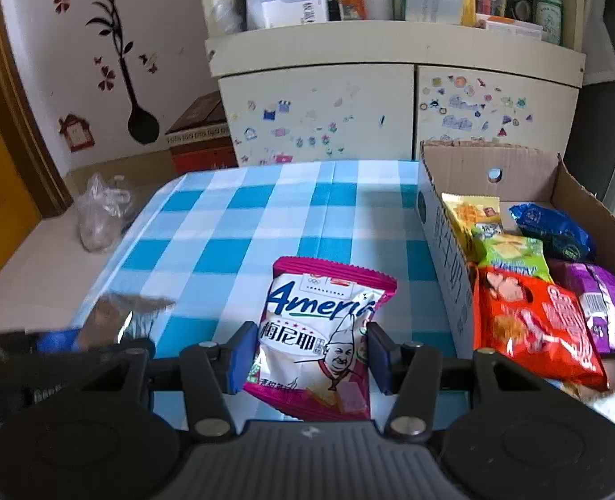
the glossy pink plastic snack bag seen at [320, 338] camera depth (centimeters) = 14
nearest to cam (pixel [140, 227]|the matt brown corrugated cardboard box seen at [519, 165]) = matt brown corrugated cardboard box seen at [519, 165]
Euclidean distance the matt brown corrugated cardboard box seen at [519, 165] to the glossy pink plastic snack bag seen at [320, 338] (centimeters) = 33
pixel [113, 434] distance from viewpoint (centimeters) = 5
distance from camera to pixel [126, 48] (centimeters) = 77
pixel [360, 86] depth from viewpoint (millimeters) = 391
